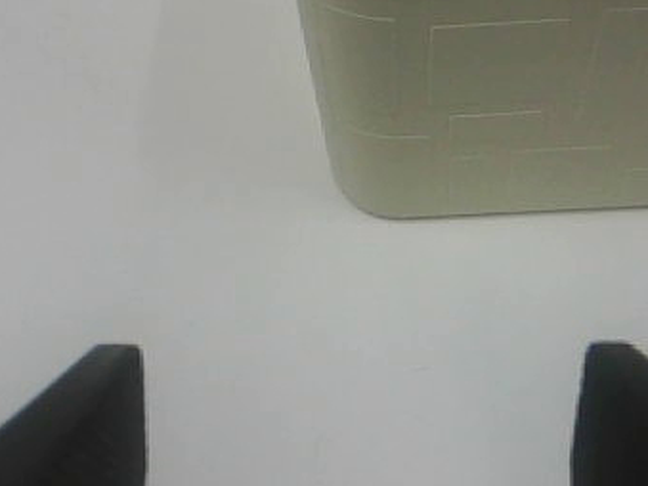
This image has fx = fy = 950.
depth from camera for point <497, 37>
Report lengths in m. 0.313 m
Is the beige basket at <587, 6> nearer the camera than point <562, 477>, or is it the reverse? The beige basket at <587, 6>
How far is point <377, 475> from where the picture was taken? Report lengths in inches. 14.1 in
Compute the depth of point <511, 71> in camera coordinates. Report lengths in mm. 328 mm
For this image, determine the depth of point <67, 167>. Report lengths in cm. 44.8 cm
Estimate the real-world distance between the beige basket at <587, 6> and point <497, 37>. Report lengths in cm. 3.0 cm
